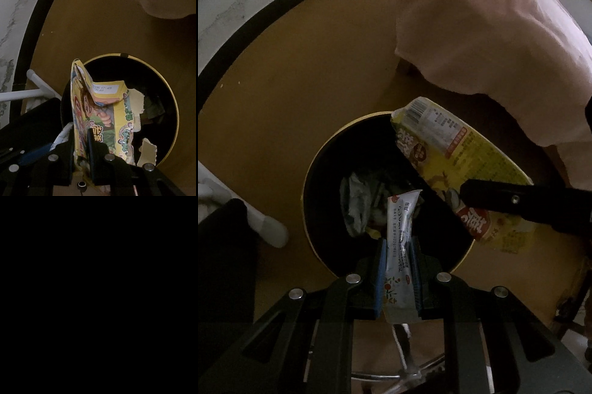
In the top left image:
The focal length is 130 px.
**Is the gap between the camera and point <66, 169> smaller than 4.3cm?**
No.

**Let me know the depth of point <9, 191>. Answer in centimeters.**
I'd estimate 4.1cm.

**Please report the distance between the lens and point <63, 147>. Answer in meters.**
Estimated at 0.092m.

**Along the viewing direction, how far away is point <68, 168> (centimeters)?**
7.3cm.

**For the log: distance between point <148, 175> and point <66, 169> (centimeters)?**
It's about 5.4cm.

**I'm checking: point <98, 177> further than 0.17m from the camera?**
No.

